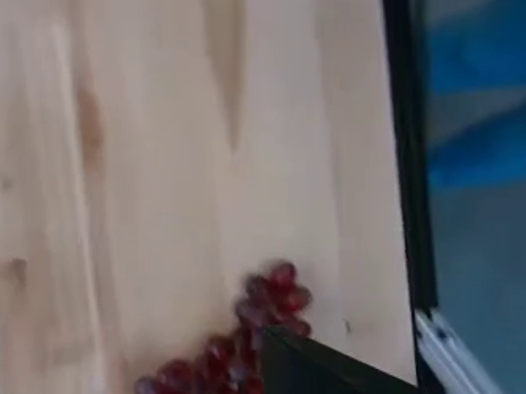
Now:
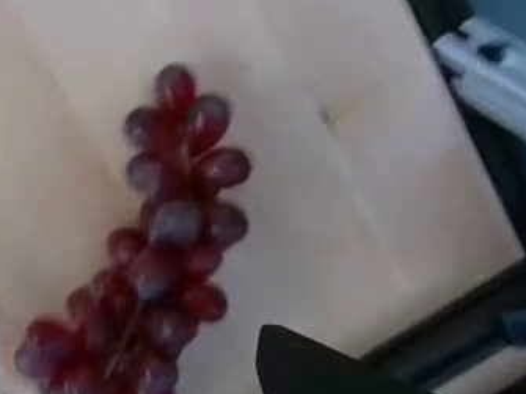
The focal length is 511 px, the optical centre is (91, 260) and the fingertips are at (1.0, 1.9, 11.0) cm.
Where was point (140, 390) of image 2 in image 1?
out of view
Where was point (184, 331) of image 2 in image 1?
out of view
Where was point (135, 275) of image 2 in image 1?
[228, 365]
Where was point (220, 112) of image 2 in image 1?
[308, 300]
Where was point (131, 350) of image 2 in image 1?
out of view
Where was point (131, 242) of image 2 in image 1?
[222, 344]
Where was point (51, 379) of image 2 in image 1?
out of view
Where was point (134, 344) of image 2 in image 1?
out of view
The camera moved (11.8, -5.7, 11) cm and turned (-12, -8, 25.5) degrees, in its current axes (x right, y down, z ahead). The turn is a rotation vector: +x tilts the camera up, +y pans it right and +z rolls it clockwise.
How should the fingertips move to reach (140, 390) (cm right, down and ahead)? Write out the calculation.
In image 1: out of view, so can't triangulate
Estimated depth ≈ 19.7 cm
Right of the camera = (x - centre x) · depth / focal length = (140 - 91) · 19.7 / 511 = 1.9 cm
Down from the camera = (y - centre y) · depth / focal length = (390 - 260) · 19.7 / 511 = 5.0 cm
From the fingertips = (right, down, depth) - fingertips = (1.9, 5.0, 19.7) - (1.0, 1.9, 11.0) = (0.9, 3.1, 8.7) cm
Would the fingertips close on that exact spot? no
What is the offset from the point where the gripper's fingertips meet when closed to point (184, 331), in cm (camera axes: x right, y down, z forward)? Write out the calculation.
In image 1: out of view, so can't triangulate
Estimated depth ≈ 19.6 cm
Right of the camera = (x - centre x) · depth / focal length = (184 - 91) · 19.6 / 511 = 3.6 cm
Down from the camera = (y - centre y) · depth / focal length = (331 - 260) · 19.6 / 511 = 2.7 cm
From the fingertips = (right, down, depth) - fingertips = (3.6, 2.7, 19.6) - (1.0, 1.9, 11.0) = (2.6, 0.8, 8.6) cm
Would the fingertips close on that exact spot? no
